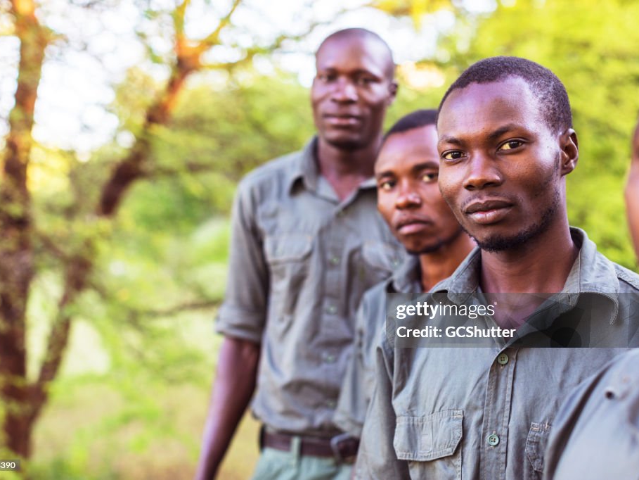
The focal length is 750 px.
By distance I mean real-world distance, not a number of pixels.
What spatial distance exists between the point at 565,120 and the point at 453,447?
88cm

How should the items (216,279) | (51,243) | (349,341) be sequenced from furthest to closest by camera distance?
(216,279) > (51,243) > (349,341)

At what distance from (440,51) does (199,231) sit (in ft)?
9.95

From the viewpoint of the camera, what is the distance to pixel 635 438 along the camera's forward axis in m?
1.24

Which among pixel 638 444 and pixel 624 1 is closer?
pixel 638 444

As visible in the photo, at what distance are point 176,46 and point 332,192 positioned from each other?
2964 millimetres

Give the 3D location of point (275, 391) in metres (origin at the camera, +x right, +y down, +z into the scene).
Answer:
(-0.18, 0.62, 3.05)

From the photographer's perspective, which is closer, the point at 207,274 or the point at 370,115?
the point at 370,115

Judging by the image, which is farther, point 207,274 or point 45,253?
point 207,274

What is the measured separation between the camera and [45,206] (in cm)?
581

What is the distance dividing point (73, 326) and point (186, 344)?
918 mm

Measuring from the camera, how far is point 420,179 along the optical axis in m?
2.53

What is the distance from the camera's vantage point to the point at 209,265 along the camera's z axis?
6839 mm

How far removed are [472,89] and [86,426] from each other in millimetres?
5871

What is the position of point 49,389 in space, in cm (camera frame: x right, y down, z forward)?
(-206, 114, 569)

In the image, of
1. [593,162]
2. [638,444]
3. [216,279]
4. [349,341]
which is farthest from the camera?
[216,279]

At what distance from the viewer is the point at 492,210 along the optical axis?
182 cm

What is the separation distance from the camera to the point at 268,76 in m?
5.67

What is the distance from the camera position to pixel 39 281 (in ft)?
18.3

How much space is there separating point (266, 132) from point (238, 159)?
0.32m

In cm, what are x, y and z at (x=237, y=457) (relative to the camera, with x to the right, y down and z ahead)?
(-78, 205, 704)

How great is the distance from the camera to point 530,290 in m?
1.92

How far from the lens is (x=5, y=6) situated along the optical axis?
16.0 feet
